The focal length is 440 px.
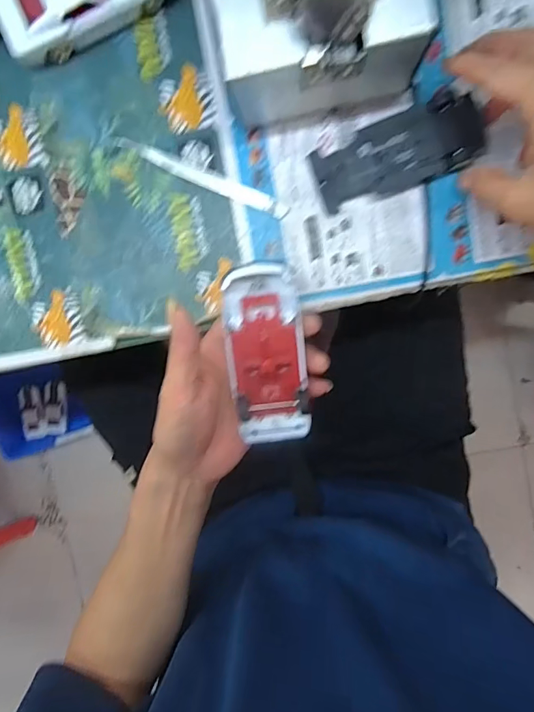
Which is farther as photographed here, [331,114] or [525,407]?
[525,407]

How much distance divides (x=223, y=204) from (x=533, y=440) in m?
1.077

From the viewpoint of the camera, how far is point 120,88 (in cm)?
33.7

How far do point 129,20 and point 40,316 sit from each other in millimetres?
236

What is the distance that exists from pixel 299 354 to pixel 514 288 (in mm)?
931

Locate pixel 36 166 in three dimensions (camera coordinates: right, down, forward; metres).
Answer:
(-0.183, -0.151, 0.349)

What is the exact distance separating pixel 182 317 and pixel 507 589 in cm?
121.5

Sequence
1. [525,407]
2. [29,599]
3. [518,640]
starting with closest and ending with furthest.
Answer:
[518,640] → [525,407] → [29,599]

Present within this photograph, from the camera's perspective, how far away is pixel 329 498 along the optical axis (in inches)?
18.41

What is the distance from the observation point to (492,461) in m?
1.125

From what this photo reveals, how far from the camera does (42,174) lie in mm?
349

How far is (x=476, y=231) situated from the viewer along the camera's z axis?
1.088 ft

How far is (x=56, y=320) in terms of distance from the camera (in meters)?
0.365

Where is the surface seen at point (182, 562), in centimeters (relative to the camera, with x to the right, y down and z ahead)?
(-7.0, 17.2, 36.4)

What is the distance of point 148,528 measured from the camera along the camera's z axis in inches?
13.54

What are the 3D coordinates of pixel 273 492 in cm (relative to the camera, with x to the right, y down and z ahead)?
(0.7, 15.1, 48.6)

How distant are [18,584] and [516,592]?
1556 millimetres

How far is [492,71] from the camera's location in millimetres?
260

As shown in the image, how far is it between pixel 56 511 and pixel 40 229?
3.617ft

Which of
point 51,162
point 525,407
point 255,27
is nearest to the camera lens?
point 255,27

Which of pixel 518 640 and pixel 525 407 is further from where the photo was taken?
pixel 525 407

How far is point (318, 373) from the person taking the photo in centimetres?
31.6
